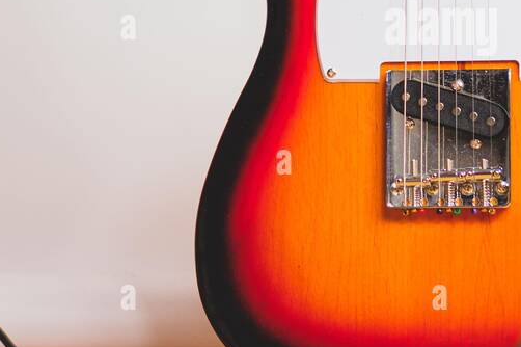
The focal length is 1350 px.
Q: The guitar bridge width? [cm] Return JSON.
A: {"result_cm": 7.3}
